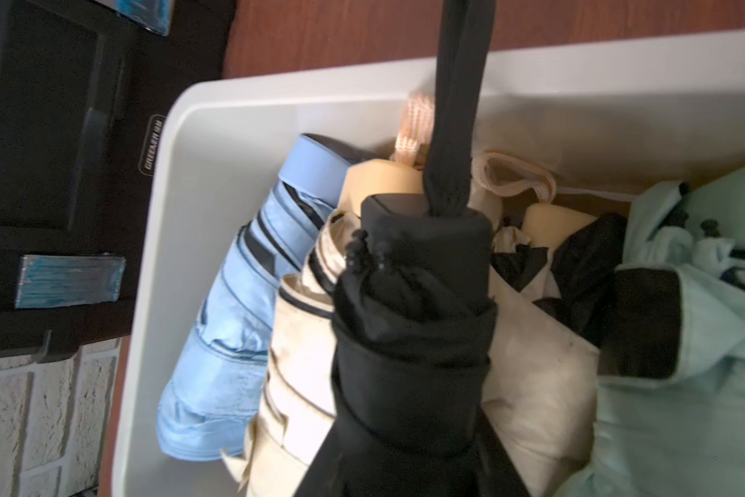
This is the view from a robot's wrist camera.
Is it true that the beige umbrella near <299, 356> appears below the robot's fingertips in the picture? No.
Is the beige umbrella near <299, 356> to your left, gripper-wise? Yes.
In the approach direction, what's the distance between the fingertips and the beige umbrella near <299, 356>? 3.6 cm.
